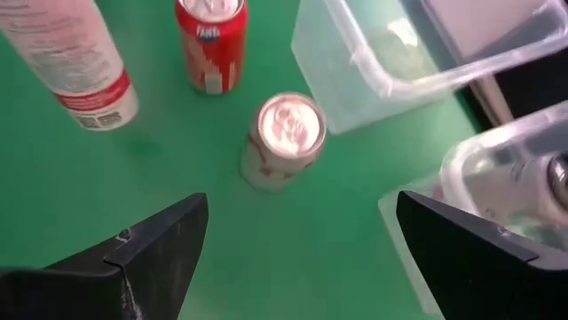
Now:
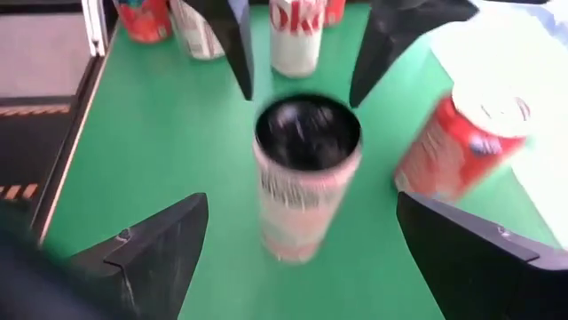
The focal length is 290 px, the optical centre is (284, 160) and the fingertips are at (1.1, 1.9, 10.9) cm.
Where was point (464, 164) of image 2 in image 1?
[204, 52]
